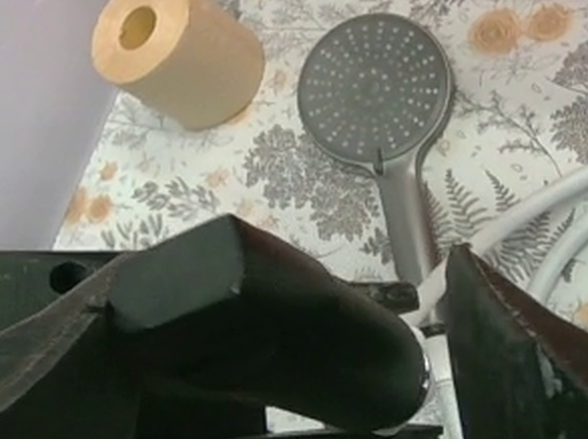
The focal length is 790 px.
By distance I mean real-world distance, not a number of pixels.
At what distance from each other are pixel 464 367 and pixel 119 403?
5.6 centimetres

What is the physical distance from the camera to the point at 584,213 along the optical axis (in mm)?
503

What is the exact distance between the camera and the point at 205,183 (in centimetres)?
69.6

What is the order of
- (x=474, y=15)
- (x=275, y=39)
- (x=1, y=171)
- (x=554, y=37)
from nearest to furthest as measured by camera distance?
(x=554, y=37) → (x=474, y=15) → (x=275, y=39) → (x=1, y=171)

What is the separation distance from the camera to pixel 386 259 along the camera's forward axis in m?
0.58

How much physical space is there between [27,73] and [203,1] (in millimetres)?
234

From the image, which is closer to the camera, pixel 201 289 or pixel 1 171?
pixel 201 289

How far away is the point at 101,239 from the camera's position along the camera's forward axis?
749 millimetres

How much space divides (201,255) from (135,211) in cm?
63.2

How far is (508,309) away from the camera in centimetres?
11.2

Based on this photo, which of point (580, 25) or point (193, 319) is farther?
point (580, 25)

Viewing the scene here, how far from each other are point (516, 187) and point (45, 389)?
1.596ft

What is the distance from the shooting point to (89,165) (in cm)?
79.2

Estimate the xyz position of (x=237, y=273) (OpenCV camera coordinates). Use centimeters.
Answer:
(-0.8, 0.7, 11.1)

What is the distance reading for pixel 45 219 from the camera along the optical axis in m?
0.83

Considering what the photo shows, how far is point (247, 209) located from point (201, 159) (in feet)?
0.26

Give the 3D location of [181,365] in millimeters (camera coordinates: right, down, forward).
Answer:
(-18, 23, 126)

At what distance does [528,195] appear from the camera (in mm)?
507

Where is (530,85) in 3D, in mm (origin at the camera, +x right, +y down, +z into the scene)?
(168, -96, 552)

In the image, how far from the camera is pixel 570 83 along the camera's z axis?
53.7 centimetres

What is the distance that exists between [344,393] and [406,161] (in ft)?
1.46

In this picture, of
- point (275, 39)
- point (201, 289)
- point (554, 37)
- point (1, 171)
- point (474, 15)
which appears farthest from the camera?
point (1, 171)

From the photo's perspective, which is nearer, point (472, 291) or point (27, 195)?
point (472, 291)
